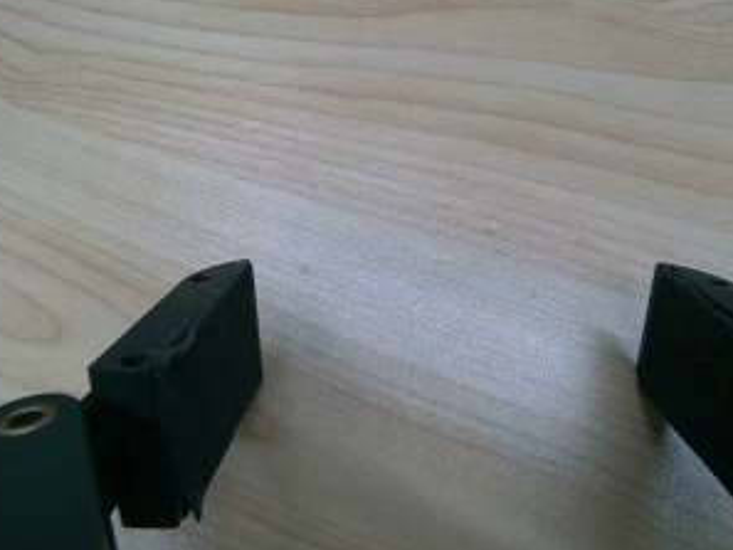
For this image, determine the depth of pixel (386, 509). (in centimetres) 9.1 centimetres
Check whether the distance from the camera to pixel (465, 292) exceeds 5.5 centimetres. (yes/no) yes
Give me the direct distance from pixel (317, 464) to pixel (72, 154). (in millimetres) 96 millimetres
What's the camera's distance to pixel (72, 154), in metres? 0.134 metres
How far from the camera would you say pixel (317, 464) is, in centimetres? 9.6 centimetres
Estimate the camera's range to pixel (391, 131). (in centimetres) 13.2 centimetres
